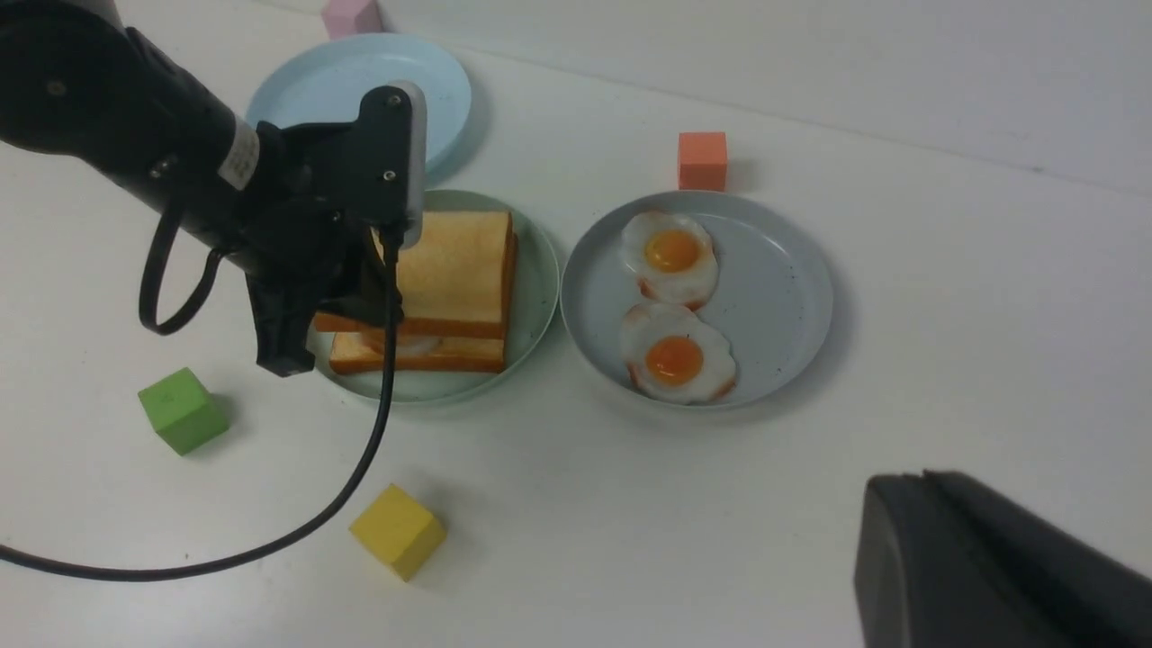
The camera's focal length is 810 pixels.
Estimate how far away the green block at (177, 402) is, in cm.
50.8
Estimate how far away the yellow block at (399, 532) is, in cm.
47.8
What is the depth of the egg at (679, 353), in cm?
55.0
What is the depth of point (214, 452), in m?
0.533
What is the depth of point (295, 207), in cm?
38.8
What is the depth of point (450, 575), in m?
0.484
